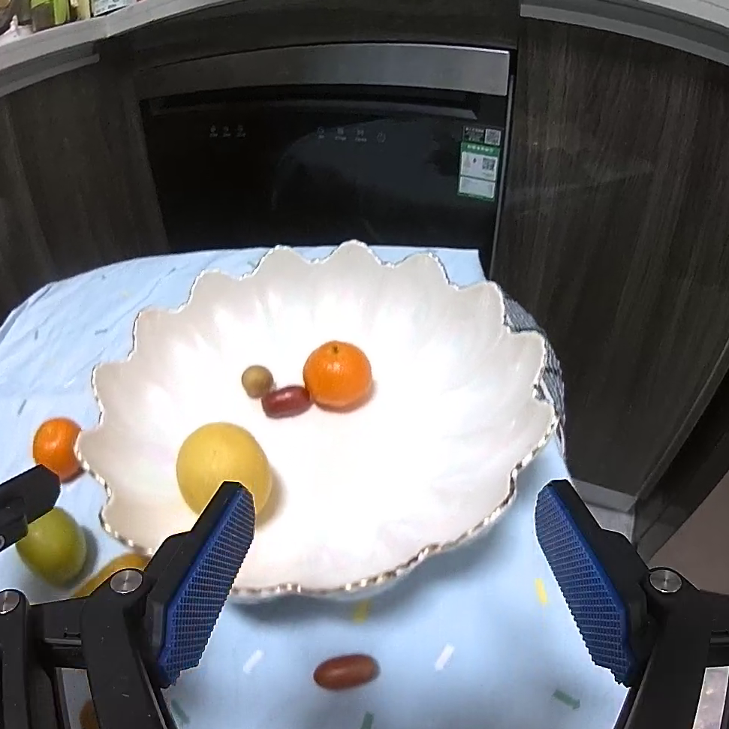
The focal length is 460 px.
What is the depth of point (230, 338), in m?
0.346
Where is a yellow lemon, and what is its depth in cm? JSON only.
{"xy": [218, 453], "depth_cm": 22.3}
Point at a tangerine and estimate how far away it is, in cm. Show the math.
Location: (335, 369)
Edges: (302, 375), (372, 375)
Size in pixels = 372 - 302 = 70 px
Actual size ≈ 4.7 cm
Depth = focal length · actual size / size in pixels = 460 · 4.7 / 70 = 30.9 cm
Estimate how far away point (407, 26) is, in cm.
39.8
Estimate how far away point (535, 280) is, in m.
0.539
